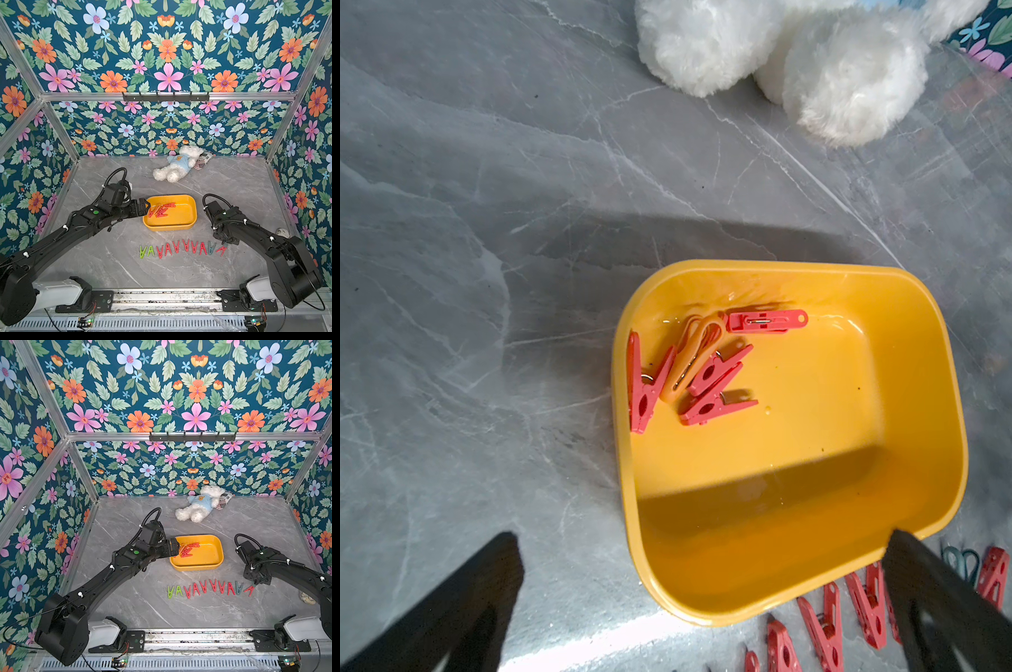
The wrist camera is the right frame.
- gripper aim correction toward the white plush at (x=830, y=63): right 6.4 centimeters, then up 12.0 centimeters
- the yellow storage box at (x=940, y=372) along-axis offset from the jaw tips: 16.0 centimeters
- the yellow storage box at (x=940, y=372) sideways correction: right 16.0 centimeters
